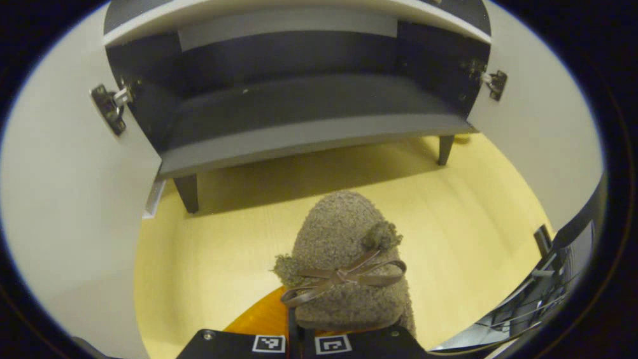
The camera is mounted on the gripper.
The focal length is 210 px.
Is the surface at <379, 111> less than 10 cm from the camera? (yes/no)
No
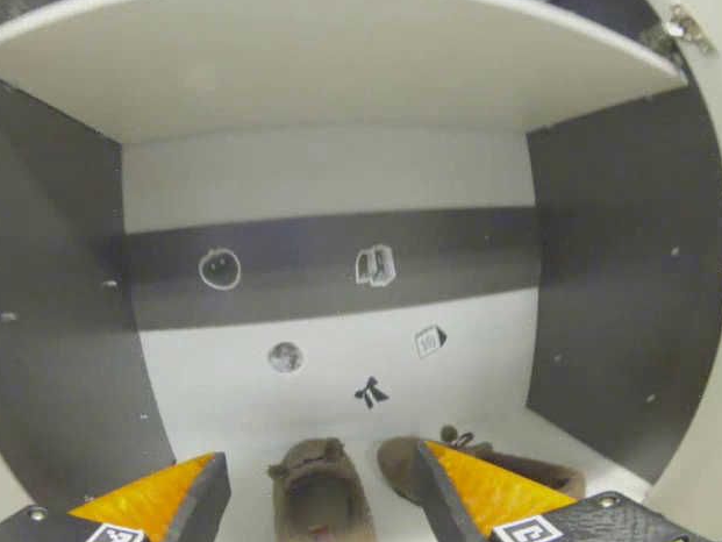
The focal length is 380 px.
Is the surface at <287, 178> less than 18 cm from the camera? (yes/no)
No
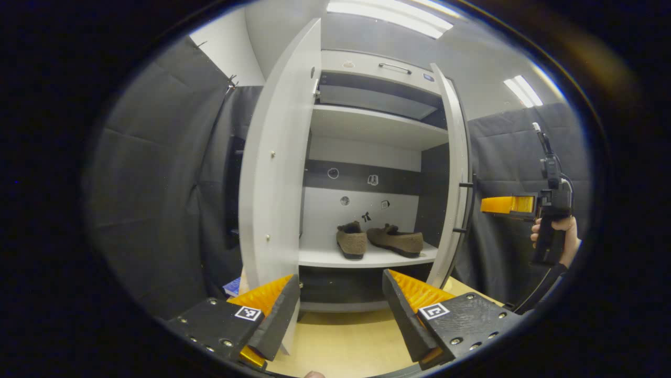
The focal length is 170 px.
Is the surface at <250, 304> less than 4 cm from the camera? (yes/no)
No
